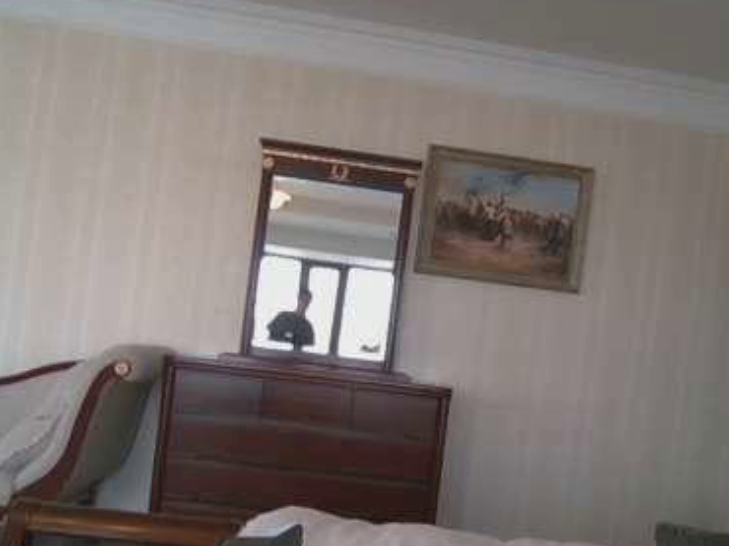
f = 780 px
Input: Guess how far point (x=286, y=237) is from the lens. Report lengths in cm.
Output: approximately 365.1 centimeters
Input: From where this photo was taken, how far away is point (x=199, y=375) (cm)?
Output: approximately 314.2 centimeters
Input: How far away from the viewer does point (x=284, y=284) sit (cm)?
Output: approximately 363.4 centimeters
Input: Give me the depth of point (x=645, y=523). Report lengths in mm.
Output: approximately 3553 millimeters
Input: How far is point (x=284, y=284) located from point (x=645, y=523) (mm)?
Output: approximately 2065 millimeters
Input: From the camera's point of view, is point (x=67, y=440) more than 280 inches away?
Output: no
